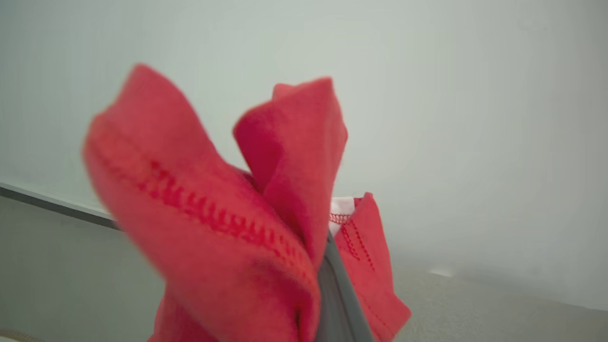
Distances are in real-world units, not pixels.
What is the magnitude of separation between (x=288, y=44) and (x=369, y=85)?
0.186 meters

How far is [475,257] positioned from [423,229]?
0.183 metres

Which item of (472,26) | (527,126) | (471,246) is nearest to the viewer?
(472,26)

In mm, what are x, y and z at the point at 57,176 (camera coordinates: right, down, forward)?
(-754, -38, 680)

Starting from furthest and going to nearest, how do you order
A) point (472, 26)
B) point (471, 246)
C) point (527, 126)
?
1. point (471, 246)
2. point (527, 126)
3. point (472, 26)

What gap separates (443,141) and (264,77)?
422 millimetres

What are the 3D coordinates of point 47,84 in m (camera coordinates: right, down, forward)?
(-0.657, -0.269, 0.558)

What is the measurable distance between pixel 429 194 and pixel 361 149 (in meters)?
0.208

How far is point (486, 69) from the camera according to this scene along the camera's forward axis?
448mm

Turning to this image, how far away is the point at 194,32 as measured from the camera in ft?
1.573

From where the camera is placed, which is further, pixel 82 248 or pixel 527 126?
pixel 82 248

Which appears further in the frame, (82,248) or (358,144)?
(82,248)

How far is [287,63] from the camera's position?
48.7 cm

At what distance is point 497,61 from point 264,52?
0.467 meters

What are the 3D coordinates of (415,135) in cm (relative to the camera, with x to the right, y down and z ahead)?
(25.1, -12.0, 52.0)

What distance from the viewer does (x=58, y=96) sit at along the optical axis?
22.41 inches

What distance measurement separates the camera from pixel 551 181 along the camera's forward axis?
1.723 feet

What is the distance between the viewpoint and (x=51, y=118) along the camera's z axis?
0.600 metres

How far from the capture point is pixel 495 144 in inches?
19.96

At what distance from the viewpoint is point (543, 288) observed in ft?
2.181

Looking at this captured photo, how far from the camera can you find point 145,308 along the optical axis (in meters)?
0.613

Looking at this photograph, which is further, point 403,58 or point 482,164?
point 482,164

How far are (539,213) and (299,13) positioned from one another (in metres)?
0.738
